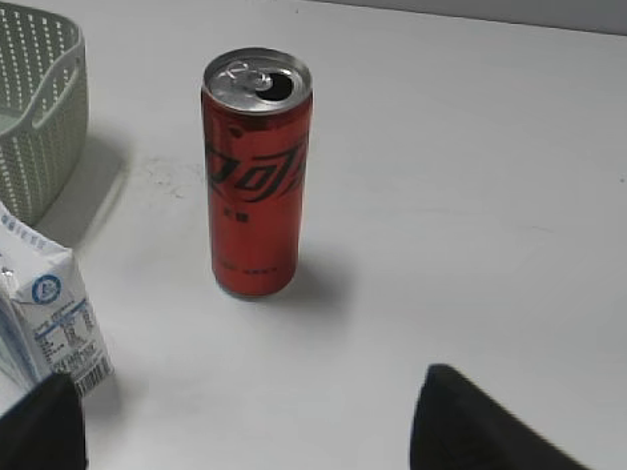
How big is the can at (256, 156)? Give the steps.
Physical size ~ 14.5 cm
Edge pixels: (256, 48), (256, 296)
Size in the image = 296 - 48 = 248 px
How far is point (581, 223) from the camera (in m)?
0.462
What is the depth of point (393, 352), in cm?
38.9
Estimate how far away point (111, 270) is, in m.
0.423
